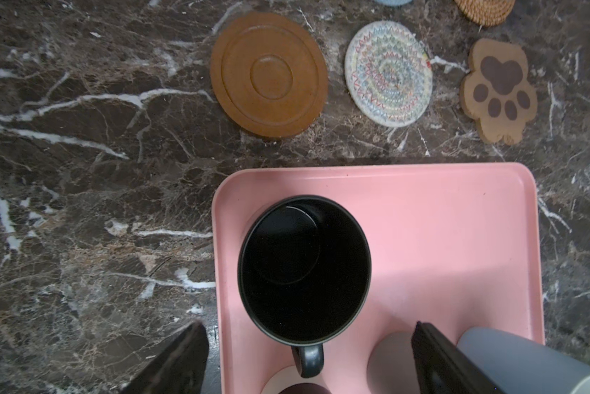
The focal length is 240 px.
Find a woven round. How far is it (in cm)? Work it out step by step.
Pixel: (388, 73)
Edge pixels: (388, 20), (388, 127)
Apparent span = 127 - 20 = 107 px
Physical span: about 10.9 cm
Depth = focal length * physical span / apparent span = 240 * 10.9 / 107 = 24.4 cm
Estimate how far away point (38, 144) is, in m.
0.187
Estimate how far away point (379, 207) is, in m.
0.256
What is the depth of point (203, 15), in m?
0.219
